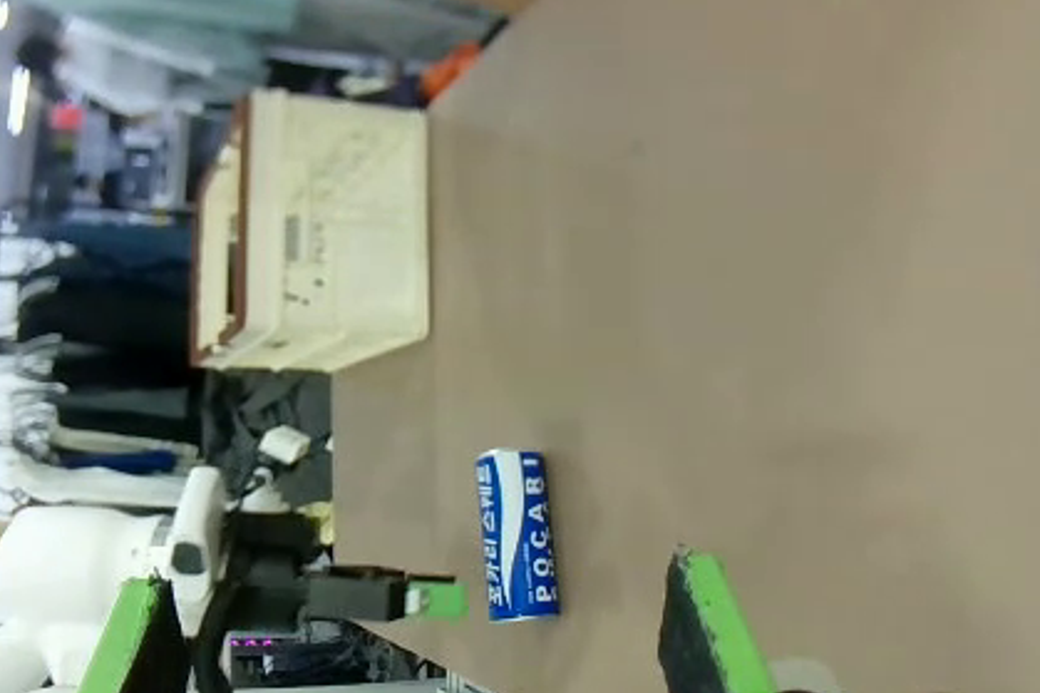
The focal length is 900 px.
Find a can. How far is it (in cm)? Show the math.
Position in the image: (517, 537)
Opposite edges: (508, 451), (524, 619)
Span in the image = sqrt((524 - 508)^2 + (619 - 451)^2) = 169 px
Physical span: about 13.0 cm
Distance = focal length * physical span / span in the image = 900 * 13.0 / 169 = 69.2 cm
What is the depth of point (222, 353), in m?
1.061
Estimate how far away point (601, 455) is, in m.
0.622
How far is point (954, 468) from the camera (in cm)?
34.0
